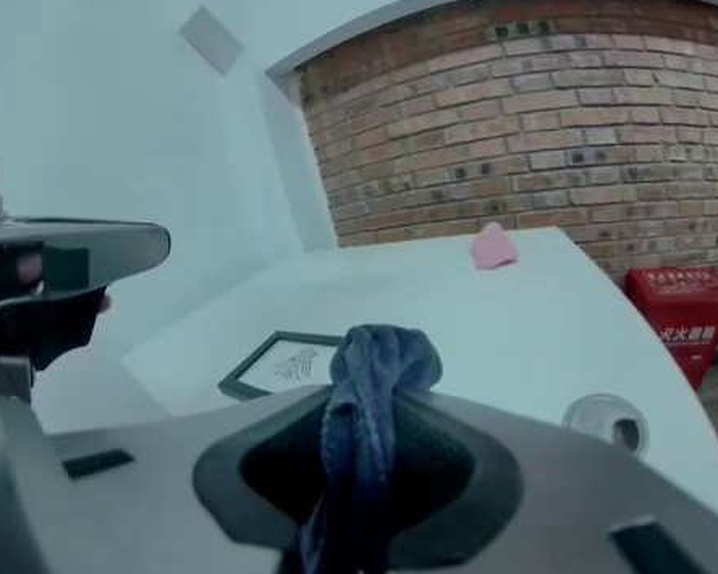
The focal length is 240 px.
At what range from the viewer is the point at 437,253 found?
51.3 cm

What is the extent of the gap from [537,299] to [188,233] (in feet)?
2.652

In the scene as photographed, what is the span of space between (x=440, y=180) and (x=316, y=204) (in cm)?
46.8

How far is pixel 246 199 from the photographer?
2.571ft

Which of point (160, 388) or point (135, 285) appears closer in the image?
point (160, 388)

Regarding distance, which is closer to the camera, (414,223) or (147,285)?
(147,285)

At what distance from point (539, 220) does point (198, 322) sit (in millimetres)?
980

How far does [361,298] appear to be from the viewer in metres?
0.401

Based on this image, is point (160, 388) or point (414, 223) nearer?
point (160, 388)

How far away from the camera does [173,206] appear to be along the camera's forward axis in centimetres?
56.2

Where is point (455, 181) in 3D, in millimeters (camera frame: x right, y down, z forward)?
(312, -337, 712)

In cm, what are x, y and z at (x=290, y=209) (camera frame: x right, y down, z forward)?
(-23.4, -26.1, 78.1)

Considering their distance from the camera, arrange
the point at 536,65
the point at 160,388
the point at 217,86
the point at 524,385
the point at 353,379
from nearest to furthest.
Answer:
the point at 353,379
the point at 524,385
the point at 160,388
the point at 536,65
the point at 217,86

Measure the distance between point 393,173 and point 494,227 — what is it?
475mm

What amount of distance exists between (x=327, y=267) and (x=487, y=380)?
1.546ft

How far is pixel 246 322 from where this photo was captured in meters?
0.417

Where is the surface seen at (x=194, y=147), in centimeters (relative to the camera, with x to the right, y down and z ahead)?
(-50.8, -41.8, 59.7)

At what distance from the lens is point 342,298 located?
419mm

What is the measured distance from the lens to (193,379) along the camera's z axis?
0.950 feet

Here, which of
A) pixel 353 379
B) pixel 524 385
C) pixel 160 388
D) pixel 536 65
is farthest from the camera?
pixel 536 65

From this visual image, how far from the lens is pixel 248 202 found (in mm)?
790

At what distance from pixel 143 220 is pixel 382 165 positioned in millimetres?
747

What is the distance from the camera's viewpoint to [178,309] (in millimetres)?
580
